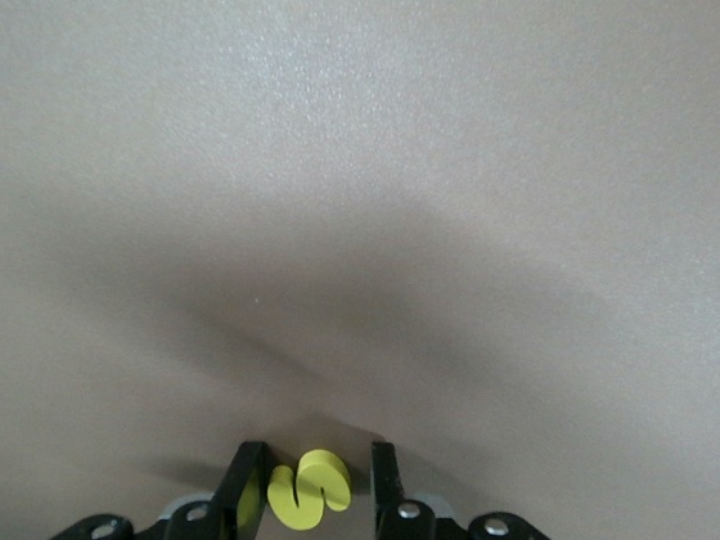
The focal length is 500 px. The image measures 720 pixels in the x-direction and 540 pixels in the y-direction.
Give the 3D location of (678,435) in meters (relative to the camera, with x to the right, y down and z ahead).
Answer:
(0.102, 0.053, 0.160)

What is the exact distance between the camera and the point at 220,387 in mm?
148

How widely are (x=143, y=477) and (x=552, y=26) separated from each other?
0.177 m

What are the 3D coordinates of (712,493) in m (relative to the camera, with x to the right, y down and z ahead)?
(0.117, 0.074, 0.164)

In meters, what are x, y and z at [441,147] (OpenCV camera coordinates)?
(0.023, -0.034, 0.139)

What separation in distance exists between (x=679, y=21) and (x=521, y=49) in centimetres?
4.3

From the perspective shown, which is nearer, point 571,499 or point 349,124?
point 349,124

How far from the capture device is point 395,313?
147mm

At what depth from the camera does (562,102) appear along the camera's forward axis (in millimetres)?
139

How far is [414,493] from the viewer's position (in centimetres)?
15.8

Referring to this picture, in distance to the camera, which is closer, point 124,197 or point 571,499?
point 124,197

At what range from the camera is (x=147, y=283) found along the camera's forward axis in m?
0.141

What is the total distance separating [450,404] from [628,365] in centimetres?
5.6

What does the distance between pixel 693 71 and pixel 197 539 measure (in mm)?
172

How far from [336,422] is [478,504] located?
0.055 metres

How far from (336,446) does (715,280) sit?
0.125 metres

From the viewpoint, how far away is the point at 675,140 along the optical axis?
5.62 inches

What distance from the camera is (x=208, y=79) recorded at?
13.3 cm

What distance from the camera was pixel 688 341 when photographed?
0.505ft

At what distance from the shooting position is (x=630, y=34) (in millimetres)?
137
